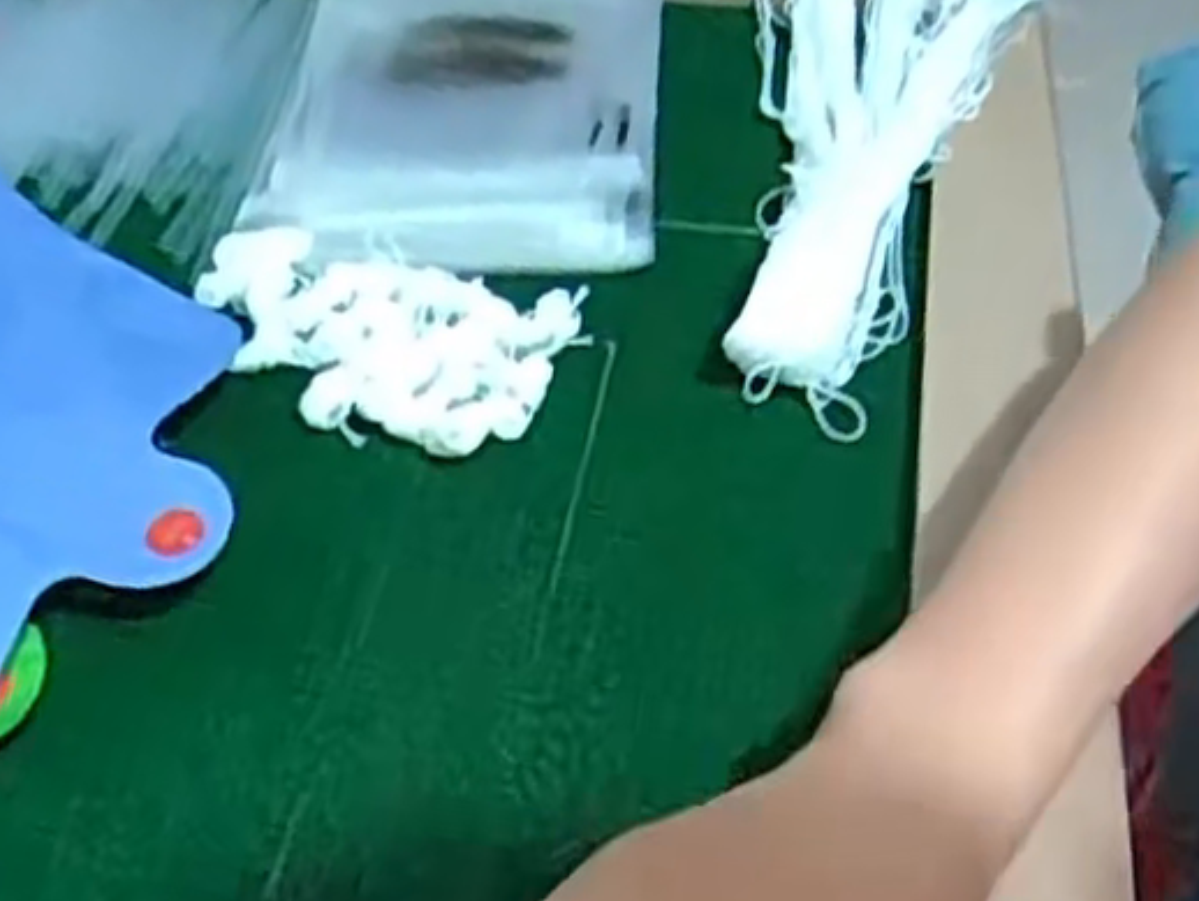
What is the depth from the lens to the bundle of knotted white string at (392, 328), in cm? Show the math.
Edge pixels: (210, 265), (587, 343)
True size across the line of sight ≈ 13.0 cm
Size in the image = √((587 − 210)² + (343 − 265)²) = 385 px
Focal length ≈ 1500 px
Depth = focal length × true size ÷ size in the image = 1500 × 13.0 ÷ 385 = 50.6 cm
